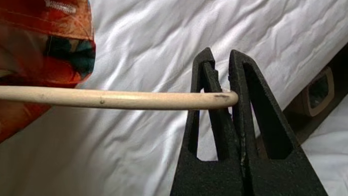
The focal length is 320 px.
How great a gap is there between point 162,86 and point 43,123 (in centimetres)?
18.2

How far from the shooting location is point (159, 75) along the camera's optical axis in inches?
20.57

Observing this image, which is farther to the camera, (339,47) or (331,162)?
(331,162)

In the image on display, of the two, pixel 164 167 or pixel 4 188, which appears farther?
pixel 164 167

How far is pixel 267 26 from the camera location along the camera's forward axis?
66.2cm

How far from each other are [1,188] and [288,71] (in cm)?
58.8

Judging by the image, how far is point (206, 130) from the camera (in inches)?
23.29

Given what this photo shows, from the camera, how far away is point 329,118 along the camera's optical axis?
1.378 meters

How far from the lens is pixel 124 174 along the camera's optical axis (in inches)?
20.08

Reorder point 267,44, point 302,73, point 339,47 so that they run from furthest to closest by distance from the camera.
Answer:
1. point 339,47
2. point 302,73
3. point 267,44

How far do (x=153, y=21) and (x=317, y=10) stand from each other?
47.3cm

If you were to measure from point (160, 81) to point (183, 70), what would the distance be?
50 mm

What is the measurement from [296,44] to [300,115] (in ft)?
2.706

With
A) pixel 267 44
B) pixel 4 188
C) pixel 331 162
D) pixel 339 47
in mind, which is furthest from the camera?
pixel 331 162

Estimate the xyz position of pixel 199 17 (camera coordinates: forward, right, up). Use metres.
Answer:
(0.555, 0.044, 0.140)

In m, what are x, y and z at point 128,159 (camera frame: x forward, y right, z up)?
(0.511, -0.068, -0.093)

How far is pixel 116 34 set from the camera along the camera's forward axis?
471mm

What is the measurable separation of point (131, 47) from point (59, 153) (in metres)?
0.175

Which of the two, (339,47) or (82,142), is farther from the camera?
(339,47)

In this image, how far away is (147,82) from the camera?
0.511 m

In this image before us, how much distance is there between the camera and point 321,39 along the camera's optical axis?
792 mm

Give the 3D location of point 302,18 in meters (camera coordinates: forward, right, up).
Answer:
(0.731, 0.301, 0.186)

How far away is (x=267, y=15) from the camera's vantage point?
65.7cm
